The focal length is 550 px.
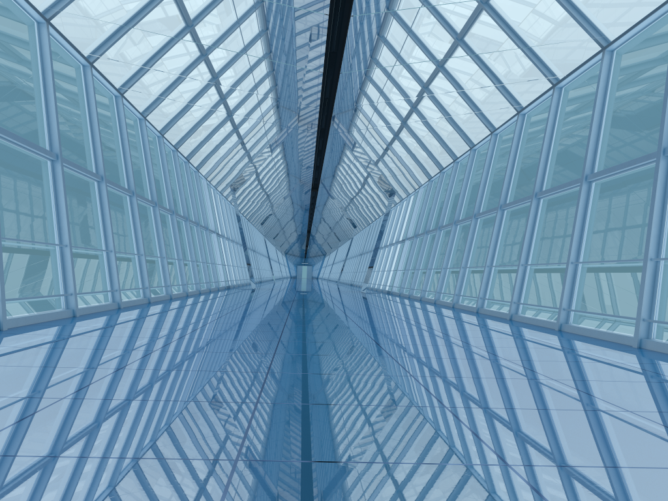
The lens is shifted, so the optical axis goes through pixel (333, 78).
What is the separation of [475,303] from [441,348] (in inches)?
880

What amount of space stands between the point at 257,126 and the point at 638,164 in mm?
7966

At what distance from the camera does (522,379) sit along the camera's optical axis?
3886mm

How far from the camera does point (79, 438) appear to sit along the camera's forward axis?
2.22 m

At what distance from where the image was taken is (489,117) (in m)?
13.2

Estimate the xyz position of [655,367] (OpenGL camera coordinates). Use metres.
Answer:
(2.71, -2.44, -4.65)

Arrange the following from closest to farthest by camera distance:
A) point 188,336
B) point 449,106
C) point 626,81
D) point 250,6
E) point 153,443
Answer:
point 153,443 < point 188,336 < point 250,6 < point 449,106 < point 626,81

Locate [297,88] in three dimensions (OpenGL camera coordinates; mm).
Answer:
(-618, -171, -9423)

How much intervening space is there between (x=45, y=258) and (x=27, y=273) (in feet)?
4.76

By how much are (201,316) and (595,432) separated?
6.94 meters

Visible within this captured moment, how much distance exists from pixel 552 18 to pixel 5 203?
32.2m

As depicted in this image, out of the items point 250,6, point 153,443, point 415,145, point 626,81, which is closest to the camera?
point 153,443

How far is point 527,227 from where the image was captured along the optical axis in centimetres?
1038

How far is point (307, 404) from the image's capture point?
2920mm

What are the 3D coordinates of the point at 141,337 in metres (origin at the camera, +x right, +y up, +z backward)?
(-1.94, -2.61, -5.57)

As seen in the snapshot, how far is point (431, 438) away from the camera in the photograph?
2.37 meters

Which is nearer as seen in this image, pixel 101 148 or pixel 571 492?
pixel 571 492

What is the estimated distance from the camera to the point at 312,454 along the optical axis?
212cm

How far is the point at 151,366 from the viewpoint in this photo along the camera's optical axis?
3903 millimetres

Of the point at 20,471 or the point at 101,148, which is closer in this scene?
the point at 20,471

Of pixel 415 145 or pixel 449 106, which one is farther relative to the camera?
pixel 415 145

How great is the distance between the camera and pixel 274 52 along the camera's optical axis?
8.09 m

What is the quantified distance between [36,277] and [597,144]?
27391 mm
